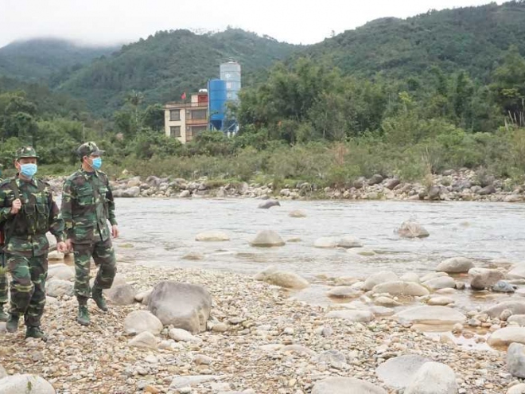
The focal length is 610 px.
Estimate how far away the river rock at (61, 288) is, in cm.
743.0
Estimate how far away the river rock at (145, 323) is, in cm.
584.4
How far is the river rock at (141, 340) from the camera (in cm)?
543.4
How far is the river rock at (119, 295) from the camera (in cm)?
702.0
